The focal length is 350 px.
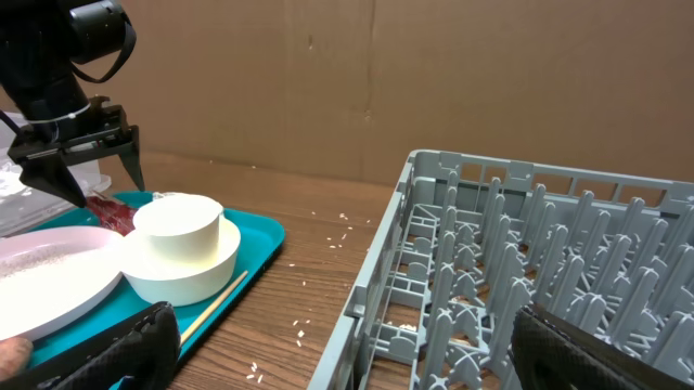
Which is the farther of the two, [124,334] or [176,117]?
[176,117]

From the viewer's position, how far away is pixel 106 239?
414 mm

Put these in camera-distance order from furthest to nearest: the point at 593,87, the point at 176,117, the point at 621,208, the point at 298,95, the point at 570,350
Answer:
the point at 176,117, the point at 298,95, the point at 593,87, the point at 621,208, the point at 570,350

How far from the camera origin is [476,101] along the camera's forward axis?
542 millimetres

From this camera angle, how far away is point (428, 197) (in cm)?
50.1

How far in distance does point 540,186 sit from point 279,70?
44.3 cm

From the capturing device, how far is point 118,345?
0.234 feet

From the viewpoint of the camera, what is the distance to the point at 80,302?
1.040 feet

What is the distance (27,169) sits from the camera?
356mm

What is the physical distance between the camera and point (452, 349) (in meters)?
0.27

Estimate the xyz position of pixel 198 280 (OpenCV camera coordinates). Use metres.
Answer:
(-0.135, 0.080, 0.326)

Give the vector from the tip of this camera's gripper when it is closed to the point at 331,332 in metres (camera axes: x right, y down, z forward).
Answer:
(-0.012, 0.094, 0.233)

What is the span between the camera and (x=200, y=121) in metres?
0.69

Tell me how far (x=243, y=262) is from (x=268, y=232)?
6.7 cm

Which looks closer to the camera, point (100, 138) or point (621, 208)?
point (100, 138)

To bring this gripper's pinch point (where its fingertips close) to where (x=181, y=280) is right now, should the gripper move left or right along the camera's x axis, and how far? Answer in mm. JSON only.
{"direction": "left", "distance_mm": 146}

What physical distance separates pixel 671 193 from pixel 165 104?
0.81m

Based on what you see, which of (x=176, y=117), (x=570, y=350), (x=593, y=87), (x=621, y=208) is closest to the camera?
(x=570, y=350)

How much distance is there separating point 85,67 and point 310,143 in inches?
20.04

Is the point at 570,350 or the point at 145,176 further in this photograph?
the point at 145,176

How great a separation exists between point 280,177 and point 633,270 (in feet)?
1.74

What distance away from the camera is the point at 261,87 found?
0.63 meters

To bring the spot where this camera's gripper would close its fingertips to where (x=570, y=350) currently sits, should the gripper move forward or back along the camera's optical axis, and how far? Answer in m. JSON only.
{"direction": "back", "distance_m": 0.024}

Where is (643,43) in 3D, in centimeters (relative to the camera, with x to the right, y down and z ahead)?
(39.4, -19.7, 45.9)

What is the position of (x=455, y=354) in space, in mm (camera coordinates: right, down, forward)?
(86, 124, 270)

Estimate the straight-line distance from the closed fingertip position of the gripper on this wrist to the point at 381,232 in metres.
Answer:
0.21

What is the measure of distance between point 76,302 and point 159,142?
0.48 meters
